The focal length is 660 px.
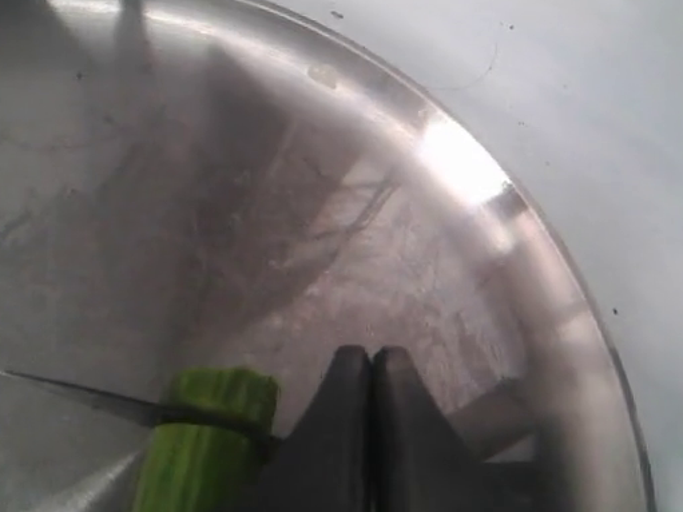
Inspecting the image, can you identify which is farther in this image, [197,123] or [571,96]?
[571,96]

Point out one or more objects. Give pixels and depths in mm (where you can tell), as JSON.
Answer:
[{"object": "knife", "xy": [99, 397], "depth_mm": 157}, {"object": "green pepper", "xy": [193, 471]}]

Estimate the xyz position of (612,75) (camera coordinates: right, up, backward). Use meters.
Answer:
(0.118, 0.079, -0.282)

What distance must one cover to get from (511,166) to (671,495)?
0.119 meters

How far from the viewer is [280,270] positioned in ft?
0.599

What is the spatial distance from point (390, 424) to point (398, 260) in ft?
0.361

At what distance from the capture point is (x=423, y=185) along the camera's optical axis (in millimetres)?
210

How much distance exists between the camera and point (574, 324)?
0.669 ft

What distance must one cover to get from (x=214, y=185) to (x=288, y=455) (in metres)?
0.115

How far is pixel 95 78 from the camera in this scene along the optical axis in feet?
0.601

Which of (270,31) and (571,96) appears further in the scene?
(571,96)

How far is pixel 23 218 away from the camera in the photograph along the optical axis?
16.5 cm

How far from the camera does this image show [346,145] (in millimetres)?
205

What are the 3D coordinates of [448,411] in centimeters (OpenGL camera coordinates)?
(3.0, -4.3, -18.4)

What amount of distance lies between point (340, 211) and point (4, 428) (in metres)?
0.100

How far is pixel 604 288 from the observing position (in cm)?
23.2

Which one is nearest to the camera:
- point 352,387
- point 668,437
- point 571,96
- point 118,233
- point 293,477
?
point 293,477

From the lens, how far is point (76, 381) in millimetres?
156
